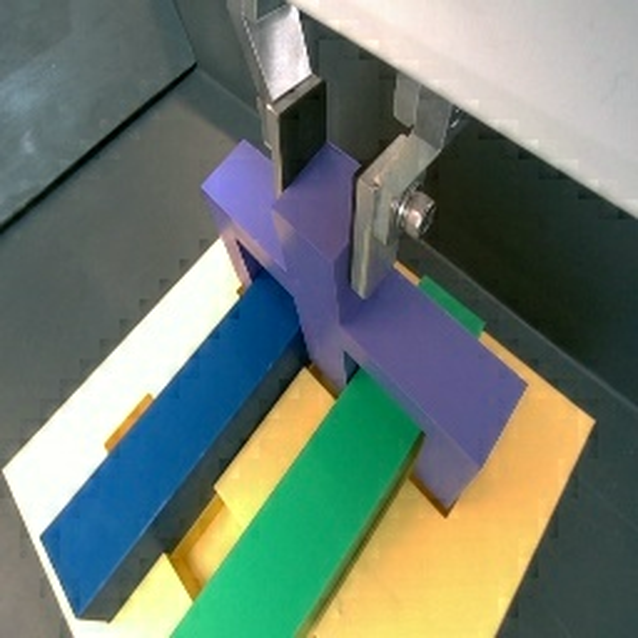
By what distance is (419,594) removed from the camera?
0.566 ft

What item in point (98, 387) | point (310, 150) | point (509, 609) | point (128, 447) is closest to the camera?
point (310, 150)

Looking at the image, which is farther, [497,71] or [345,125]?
[345,125]

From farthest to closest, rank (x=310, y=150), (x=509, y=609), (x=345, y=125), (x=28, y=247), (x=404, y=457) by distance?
(x=28, y=247), (x=345, y=125), (x=509, y=609), (x=404, y=457), (x=310, y=150)

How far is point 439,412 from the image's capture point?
0.472 ft

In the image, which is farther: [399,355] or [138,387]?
[138,387]

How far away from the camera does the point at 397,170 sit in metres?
0.112

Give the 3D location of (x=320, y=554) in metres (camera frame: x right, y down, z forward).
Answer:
(0.003, 0.071, 0.155)

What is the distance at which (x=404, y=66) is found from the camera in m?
0.076

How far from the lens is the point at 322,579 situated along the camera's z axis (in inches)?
5.95

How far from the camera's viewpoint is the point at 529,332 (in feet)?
0.903

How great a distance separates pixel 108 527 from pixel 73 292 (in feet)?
0.713

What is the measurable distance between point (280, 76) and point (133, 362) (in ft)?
0.553

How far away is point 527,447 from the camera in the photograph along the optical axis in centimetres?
19.4

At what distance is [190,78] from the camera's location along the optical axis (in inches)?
17.50

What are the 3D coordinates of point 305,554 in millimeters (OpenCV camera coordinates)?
(-3, 71, 155)

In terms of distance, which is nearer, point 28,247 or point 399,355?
point 399,355

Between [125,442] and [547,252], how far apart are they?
26.0 centimetres

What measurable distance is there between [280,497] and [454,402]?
0.077m

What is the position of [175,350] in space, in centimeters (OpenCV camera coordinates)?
(-8.4, 1.5, 24.0)

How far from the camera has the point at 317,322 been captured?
17.9cm

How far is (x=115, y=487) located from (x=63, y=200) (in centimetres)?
29.7

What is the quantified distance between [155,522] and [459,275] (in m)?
0.243
